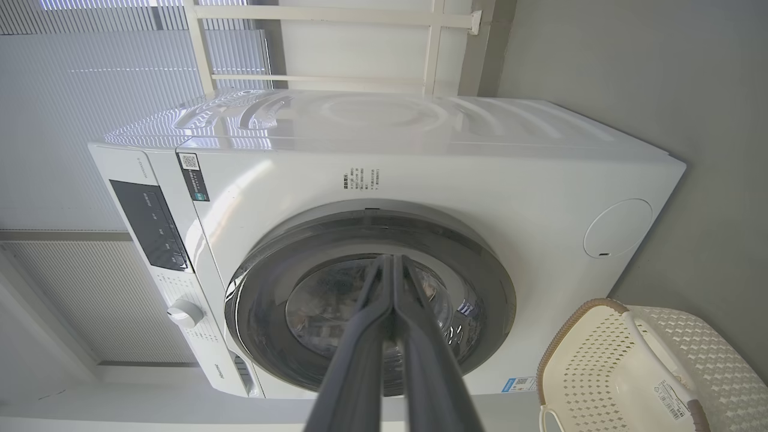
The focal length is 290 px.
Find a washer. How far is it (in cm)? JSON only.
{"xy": [281, 183], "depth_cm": 35.1}
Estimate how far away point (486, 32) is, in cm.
87.2
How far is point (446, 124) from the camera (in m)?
0.427
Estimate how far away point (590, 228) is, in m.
0.404
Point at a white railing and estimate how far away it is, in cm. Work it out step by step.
Position in the image: (430, 18)
Endpoints: (192, 47), (438, 47)
Size in the image = 438 - 192 = 246 px
Actual size ~ 72.3 cm
Depth = focal length * actual size / size in the image = 290 * 72.3 / 246 = 85.2 cm
